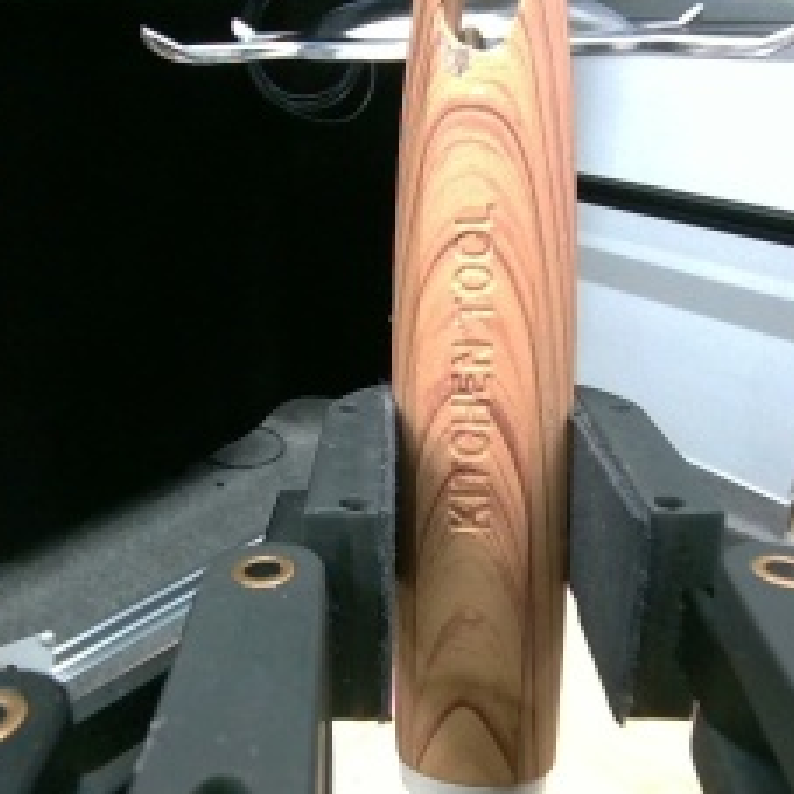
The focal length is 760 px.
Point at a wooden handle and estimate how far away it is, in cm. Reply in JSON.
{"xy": [480, 313], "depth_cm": 9.2}
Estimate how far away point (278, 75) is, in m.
1.403
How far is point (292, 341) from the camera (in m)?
1.756
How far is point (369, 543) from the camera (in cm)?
7.5
